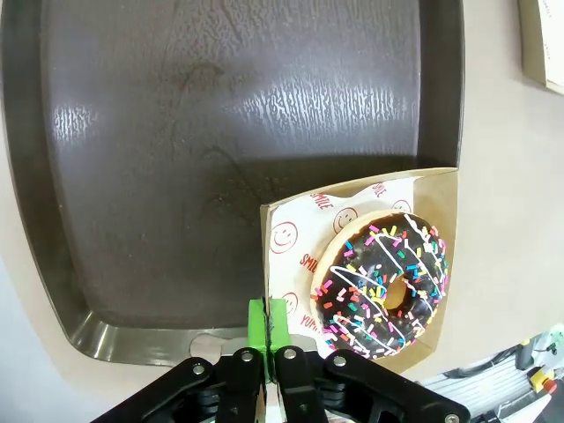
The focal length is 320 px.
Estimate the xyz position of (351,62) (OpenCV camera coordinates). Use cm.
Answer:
(4.2, -9.3, 17.4)

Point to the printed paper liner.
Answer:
(292, 234)

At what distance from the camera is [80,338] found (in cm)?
20.9

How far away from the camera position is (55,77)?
0.155 meters

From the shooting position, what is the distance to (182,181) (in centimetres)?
19.1

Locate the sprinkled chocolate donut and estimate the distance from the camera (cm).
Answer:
(383, 281), 16.9 cm

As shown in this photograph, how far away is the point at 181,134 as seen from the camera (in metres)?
0.180

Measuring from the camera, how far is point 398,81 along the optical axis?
0.596 feet

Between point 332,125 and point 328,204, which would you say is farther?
point 332,125

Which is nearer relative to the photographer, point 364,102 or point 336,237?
point 336,237

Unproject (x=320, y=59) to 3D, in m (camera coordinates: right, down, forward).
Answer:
(0.023, -0.092, 0.172)

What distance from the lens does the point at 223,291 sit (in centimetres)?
22.5

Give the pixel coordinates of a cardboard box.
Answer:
(360, 182)

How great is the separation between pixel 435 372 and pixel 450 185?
243 millimetres

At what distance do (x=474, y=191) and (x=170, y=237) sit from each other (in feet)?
0.758

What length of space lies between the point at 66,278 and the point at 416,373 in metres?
0.349

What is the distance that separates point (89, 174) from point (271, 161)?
12.0 centimetres

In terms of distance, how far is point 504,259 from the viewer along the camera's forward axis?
25.5 cm

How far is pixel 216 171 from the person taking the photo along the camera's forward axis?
0.627 ft

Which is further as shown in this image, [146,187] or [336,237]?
[146,187]
